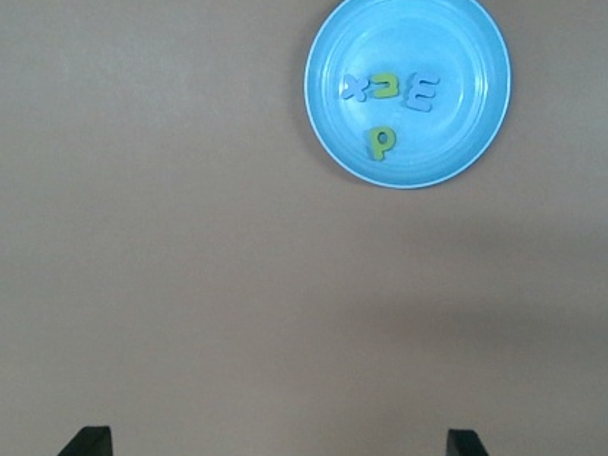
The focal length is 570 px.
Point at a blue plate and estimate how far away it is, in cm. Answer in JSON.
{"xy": [408, 69], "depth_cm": 56.5}
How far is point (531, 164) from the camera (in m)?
0.58
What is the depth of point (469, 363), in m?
0.62
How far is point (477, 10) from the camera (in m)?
0.53
